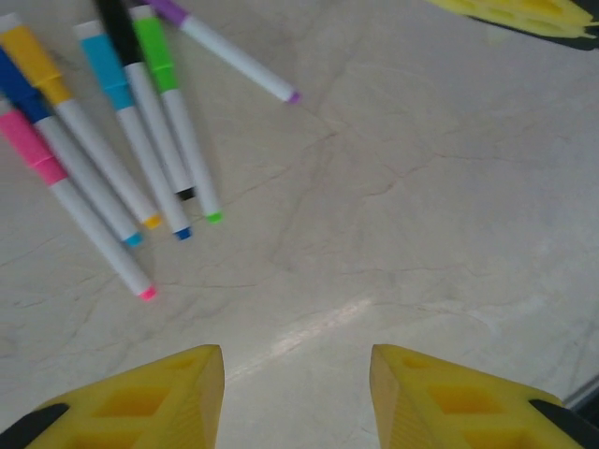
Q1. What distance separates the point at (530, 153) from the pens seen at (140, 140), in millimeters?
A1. 292 mm.

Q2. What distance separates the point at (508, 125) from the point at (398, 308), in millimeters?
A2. 169 mm.

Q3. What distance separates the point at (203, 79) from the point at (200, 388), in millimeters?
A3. 176 mm.

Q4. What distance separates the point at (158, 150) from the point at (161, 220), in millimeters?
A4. 37 mm.

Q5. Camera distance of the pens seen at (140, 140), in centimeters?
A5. 18.6 cm.

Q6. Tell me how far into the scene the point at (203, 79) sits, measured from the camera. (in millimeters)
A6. 203 mm.

